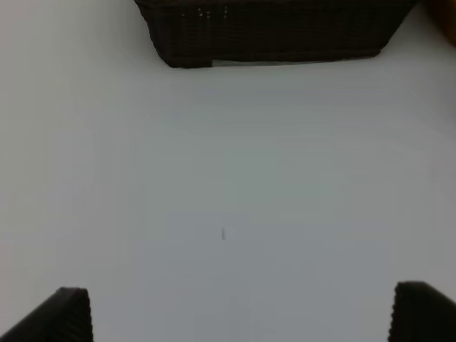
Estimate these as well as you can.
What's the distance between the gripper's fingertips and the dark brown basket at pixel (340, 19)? 17 inches
